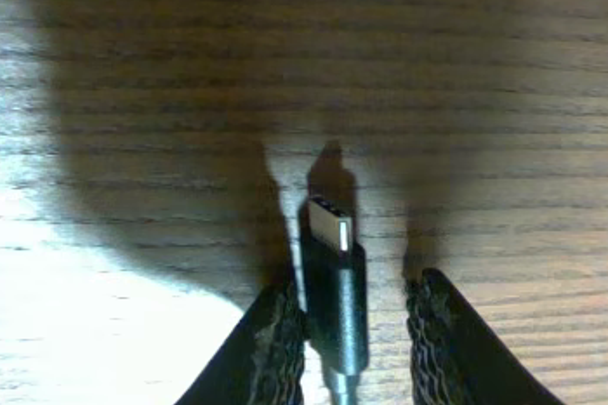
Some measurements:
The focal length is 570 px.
Question: Give the two-axis move, ignoring depth, that centers the gripper on the connector at (332, 251). Use meters. Answer in a sentence.
Answer: Shift 0.000 m to the right and 0.017 m up.

Question: At what distance from the camera does the connector at (332, 251) appear? Use meters. Answer in a sentence.
Answer: I'd estimate 0.086 m.

